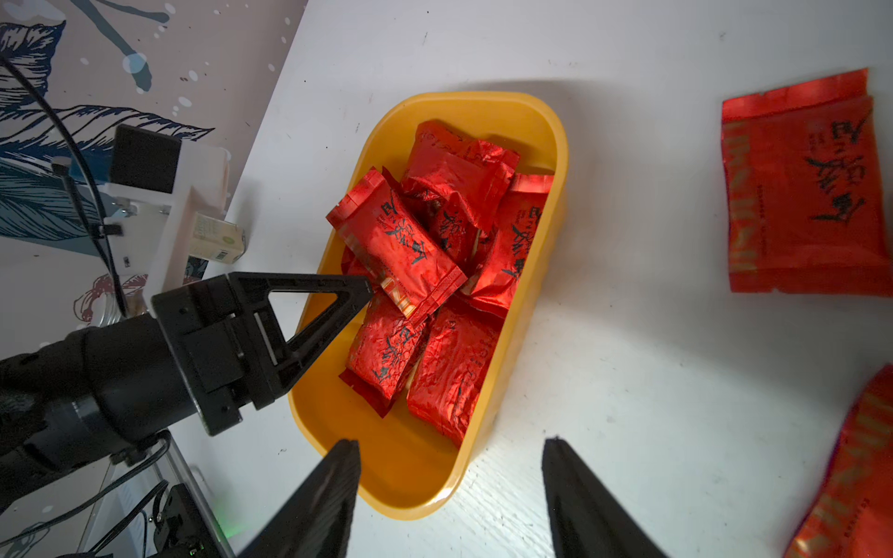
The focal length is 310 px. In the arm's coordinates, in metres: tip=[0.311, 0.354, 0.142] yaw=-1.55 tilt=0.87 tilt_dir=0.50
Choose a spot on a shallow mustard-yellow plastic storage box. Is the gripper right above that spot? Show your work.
Shallow mustard-yellow plastic storage box: at (414, 463)
Going straight down, the gripper lands at: (545, 412)
Gap right in the image ~ -0.086 m
Gap up in the image ~ -0.033 m
Image right, in the arm's axes = (cos(yaw), sin(yaw)) = (cos(-1.55), sin(-1.55)) = (0.021, -1.000)
Image up, in the arm's axes = (-sin(yaw), cos(yaw)) = (1.000, 0.021)
Move = gap right * image right + gap up * image up = -0.086 * (0.021, -1.000) + (-0.033) * (1.000, 0.021) = (-0.035, 0.085) m
Target = tip + move = (0.311, 0.354) + (-0.035, 0.085) = (0.276, 0.439) m
Length of the move = sqrt((-0.035)**2 + 0.085**2) = 0.092 m
Lined up (within 0.02 m)? 0.092 >= 0.02, so no
